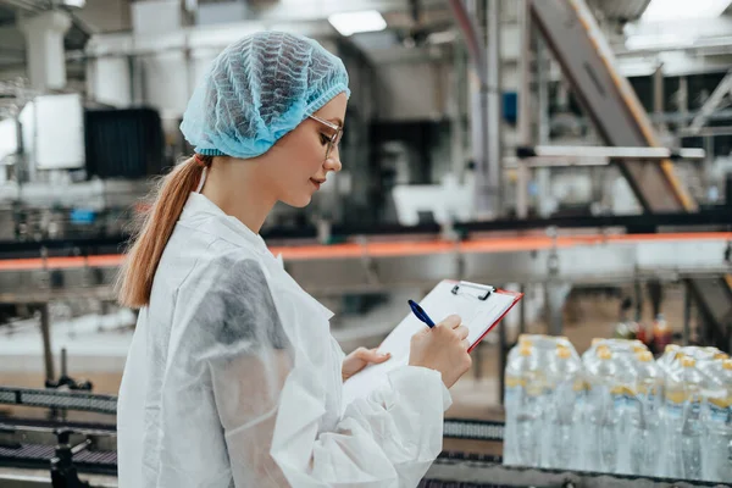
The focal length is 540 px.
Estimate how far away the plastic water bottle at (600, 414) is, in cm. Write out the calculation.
Endpoints: (598, 339), (607, 472)
Real size: about 35.6 cm
Size in pixels = sqrt((607 - 598)^2 + (472 - 339)^2) = 133 px
Distance from the camera = focal length * real size / size in pixels = 540 * 35.6 / 133 = 144.5 cm
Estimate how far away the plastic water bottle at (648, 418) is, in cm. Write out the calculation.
Endpoints: (649, 351), (645, 474)
Real size: about 32.0 cm
Size in pixels = sqrt((649 - 645)^2 + (474 - 351)^2) = 123 px
Distance from the camera = focal length * real size / size in pixels = 540 * 32.0 / 123 = 140.5 cm
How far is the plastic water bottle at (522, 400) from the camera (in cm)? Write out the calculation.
Endpoints: (524, 335), (522, 465)
Real size: about 37.7 cm
Size in pixels = sqrt((524 - 522)^2 + (465 - 335)^2) = 130 px
Distance from the camera = focal length * real size / size in pixels = 540 * 37.7 / 130 = 156.6 cm
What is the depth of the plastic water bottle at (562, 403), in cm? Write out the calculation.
Endpoints: (568, 340), (559, 468)
Real size: about 35.5 cm
Size in pixels = sqrt((568 - 559)^2 + (468 - 340)^2) = 128 px
Distance from the camera = focal length * real size / size in pixels = 540 * 35.5 / 128 = 149.8 cm
